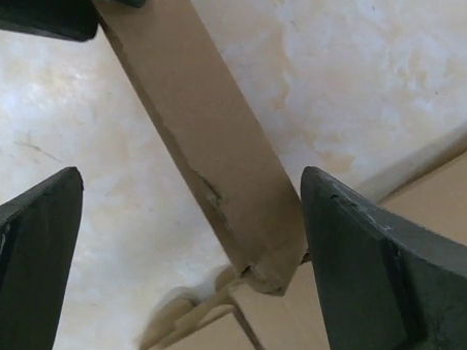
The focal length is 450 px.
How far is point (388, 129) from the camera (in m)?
0.28
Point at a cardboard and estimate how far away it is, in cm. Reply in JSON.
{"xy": [185, 85], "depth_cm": 14.0}
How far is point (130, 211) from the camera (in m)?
0.28
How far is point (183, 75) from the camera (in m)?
0.14
